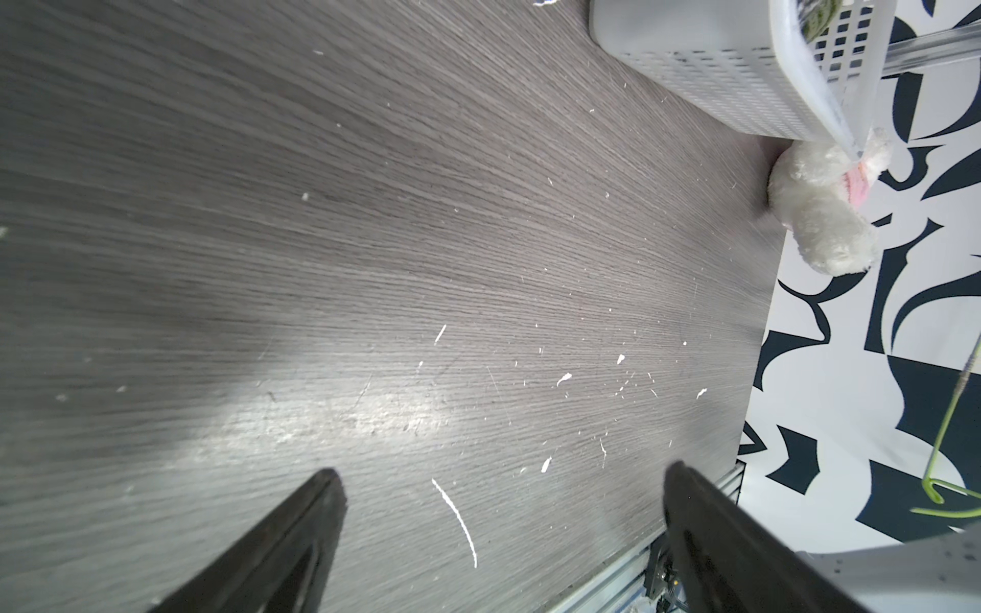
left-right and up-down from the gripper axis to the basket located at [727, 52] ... Right: 11.5 cm and up: 11.3 cm
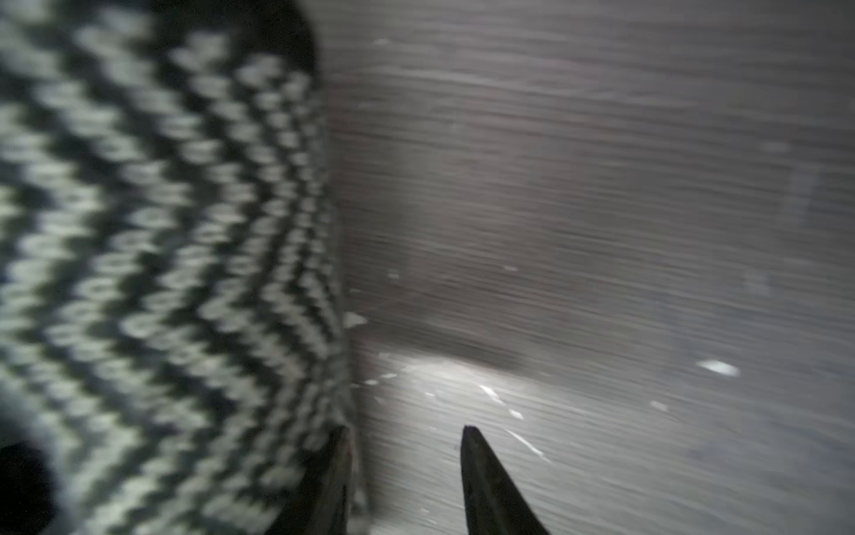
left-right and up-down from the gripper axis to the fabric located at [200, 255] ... Left: 4.4 cm and up: 6.3 cm
